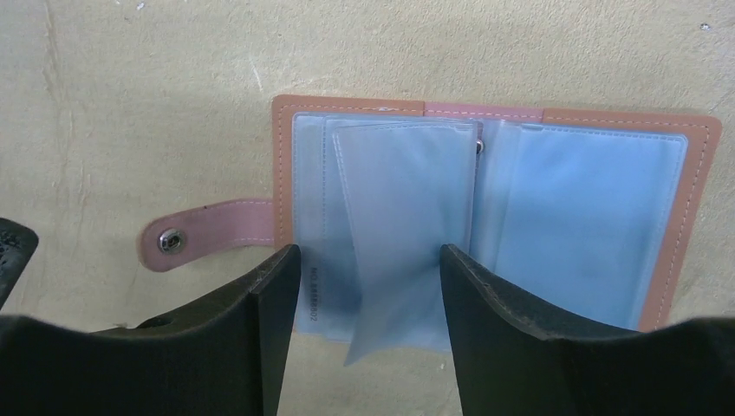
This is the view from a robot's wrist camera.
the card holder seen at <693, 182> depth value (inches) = 5.4
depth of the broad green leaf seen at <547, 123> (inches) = No broad green leaf in this image
